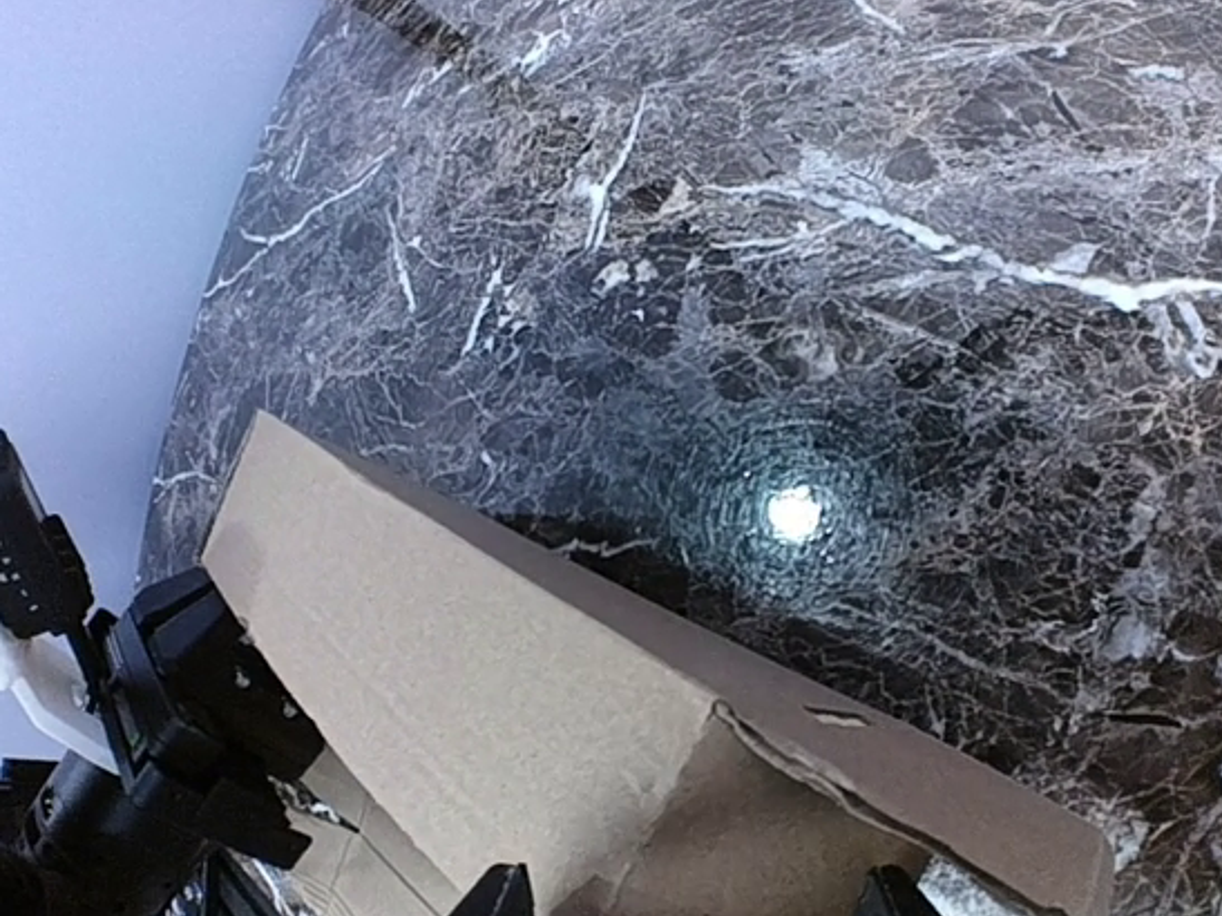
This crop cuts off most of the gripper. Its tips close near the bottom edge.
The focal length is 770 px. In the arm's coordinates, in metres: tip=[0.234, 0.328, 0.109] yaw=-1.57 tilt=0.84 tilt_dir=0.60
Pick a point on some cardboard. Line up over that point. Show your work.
Cardboard: at (698, 805)
Where the gripper would land: (696, 904)
Gap right in the image ≈ 0.003 m
Gap up in the image ≈ 0.015 m
Image right, in the arm's axes = (cos(yaw), sin(yaw)) = (cos(-1.57), sin(-1.57)) = (0.001, -1.000)
Image up, in the arm's axes = (-sin(yaw), cos(yaw)) = (1.000, 0.001)
Move = gap right × image right + gap up × image up = 0.003 × (0.001, -1.000) + 0.015 × (1.000, 0.001) = (0.015, -0.003) m
Goal = tip + move = (0.234, 0.328) + (0.015, -0.003) = (0.249, 0.325) m
Distance to move = √(0.015² + (-0.003)²) = 0.015 m
Lined up before the move (within 0.02 m)? 0.015 < 0.02, so yes
